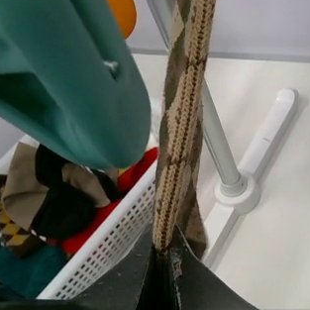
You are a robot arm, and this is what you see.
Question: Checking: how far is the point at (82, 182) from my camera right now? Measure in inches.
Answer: 21.7 inches

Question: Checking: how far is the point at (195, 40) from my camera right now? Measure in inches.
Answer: 4.3 inches

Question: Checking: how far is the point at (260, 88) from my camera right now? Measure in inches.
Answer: 25.3 inches

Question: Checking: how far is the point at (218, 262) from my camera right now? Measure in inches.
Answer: 18.5 inches

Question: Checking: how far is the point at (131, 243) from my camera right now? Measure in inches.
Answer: 21.3 inches

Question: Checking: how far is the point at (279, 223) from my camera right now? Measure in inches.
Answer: 18.6 inches

